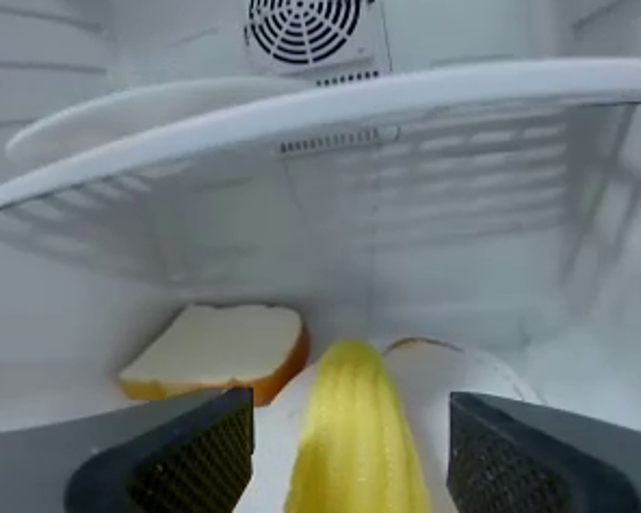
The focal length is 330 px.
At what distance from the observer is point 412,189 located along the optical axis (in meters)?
0.226

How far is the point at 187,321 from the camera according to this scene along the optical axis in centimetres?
28.4

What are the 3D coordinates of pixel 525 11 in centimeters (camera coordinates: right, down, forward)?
(13.1, -15.8, 15.6)

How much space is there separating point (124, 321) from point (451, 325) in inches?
10.37

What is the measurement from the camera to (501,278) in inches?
8.98

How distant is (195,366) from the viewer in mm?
223

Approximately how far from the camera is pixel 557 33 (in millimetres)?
151

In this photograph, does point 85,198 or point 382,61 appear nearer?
point 382,61

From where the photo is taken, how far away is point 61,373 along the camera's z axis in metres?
0.192

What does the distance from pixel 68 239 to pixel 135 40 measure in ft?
0.582

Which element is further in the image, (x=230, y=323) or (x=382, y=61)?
(x=230, y=323)

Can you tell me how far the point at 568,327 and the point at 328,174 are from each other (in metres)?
0.208

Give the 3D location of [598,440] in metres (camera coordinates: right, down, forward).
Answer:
(0.059, 0.041, 0.052)

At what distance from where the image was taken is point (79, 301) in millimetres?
212

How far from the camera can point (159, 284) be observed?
29.3cm

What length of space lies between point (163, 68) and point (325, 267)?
0.712ft

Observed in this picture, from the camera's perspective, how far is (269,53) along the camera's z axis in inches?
8.19

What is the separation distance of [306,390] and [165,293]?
18.0 cm

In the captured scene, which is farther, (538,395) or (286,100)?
(538,395)

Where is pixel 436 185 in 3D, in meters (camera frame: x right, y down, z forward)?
(0.083, -0.051, 0.221)

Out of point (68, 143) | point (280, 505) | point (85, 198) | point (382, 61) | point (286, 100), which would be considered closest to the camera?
point (286, 100)

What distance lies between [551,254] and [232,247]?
257 mm

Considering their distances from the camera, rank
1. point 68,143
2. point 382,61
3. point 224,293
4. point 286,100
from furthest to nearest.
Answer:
1. point 224,293
2. point 382,61
3. point 68,143
4. point 286,100
